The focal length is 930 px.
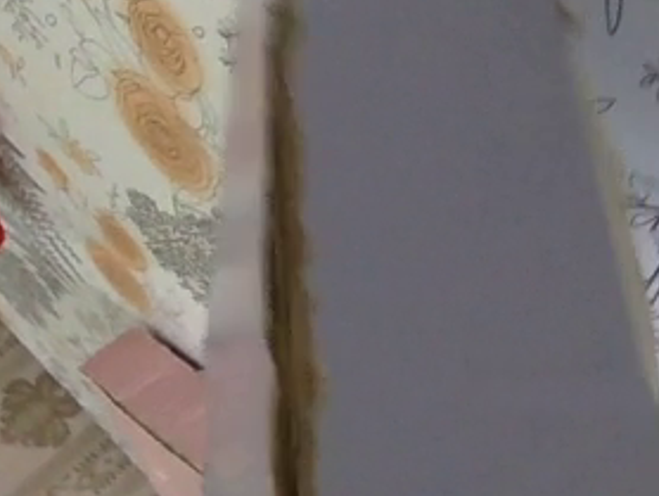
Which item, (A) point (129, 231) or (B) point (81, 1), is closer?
(B) point (81, 1)

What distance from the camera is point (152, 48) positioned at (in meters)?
0.234

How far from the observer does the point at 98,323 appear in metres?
0.488

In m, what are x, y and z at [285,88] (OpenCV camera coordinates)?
(-0.004, -0.014, 0.084)

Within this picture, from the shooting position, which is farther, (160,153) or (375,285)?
(160,153)

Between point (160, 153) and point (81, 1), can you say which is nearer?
point (81, 1)

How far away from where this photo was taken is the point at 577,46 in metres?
0.132

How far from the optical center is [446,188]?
0.082 m

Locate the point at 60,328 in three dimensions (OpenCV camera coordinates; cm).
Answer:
(-16.4, 4.9, 57.7)

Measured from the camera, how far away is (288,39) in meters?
0.086

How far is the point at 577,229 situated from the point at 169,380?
321 mm

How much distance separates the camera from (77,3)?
0.817 feet

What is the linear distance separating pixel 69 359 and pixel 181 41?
1.441 ft

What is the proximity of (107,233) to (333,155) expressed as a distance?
300 mm

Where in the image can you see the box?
(451, 371)

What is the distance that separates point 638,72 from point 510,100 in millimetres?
48

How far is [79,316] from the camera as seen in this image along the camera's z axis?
0.514 metres

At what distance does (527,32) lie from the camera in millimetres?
92
